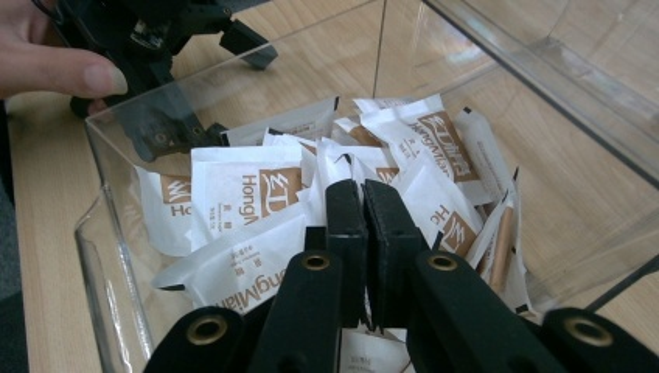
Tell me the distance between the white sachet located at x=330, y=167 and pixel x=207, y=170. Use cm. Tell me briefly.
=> ~5.5 cm
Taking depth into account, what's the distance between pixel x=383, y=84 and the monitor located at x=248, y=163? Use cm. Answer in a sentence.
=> I don't see any monitor in this image.
